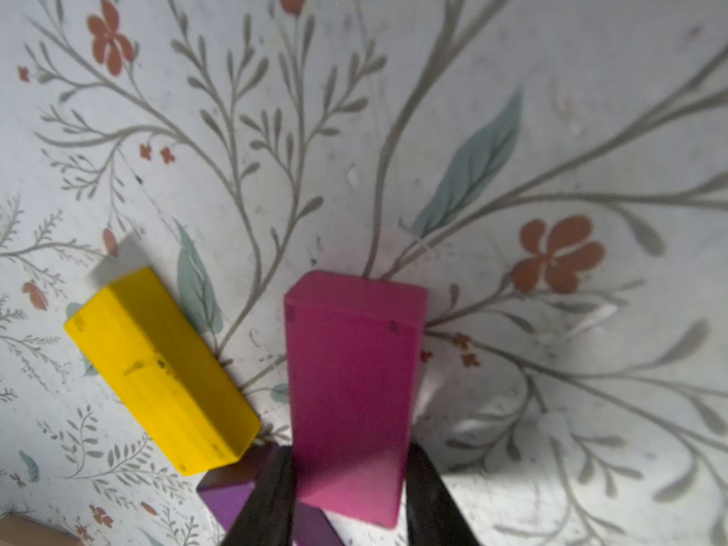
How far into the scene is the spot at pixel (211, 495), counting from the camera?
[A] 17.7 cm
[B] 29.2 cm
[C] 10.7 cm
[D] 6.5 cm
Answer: C
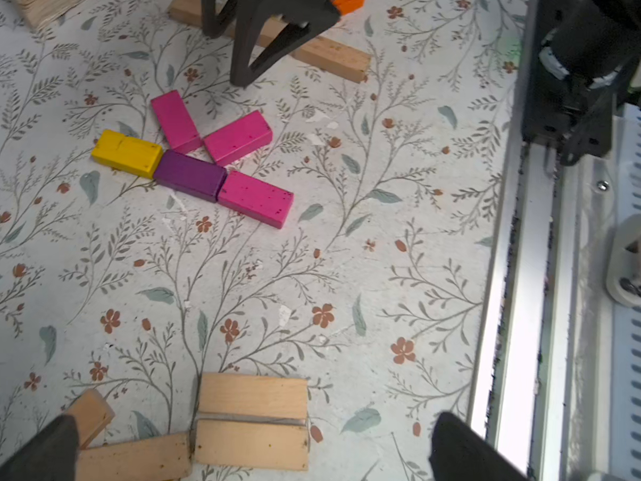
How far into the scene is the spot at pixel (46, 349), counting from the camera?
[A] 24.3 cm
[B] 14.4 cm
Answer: A
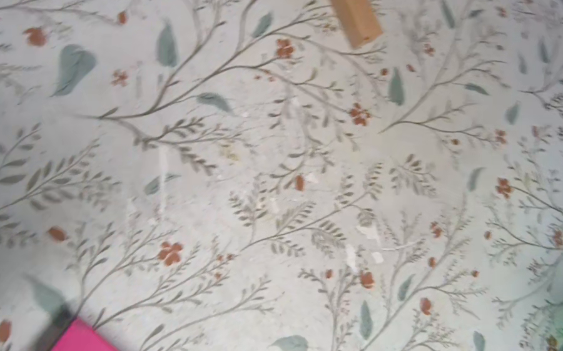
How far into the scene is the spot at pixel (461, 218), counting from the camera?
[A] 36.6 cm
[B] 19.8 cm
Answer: A
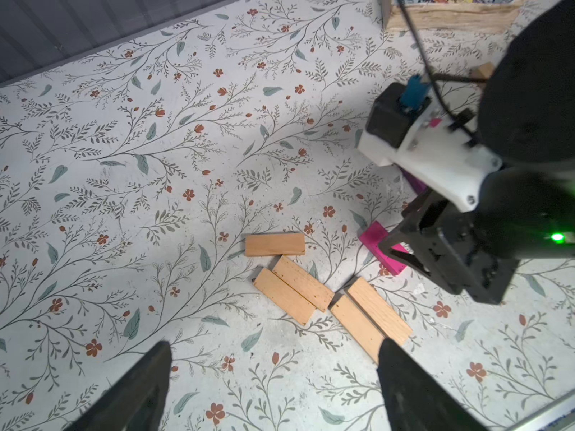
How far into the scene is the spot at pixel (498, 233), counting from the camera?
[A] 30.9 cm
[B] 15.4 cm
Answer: B
